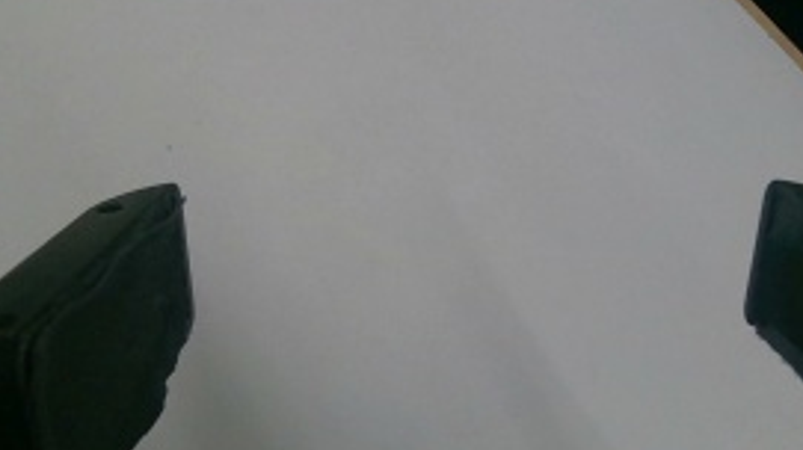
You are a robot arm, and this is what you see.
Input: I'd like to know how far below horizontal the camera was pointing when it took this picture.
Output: roughly 48°
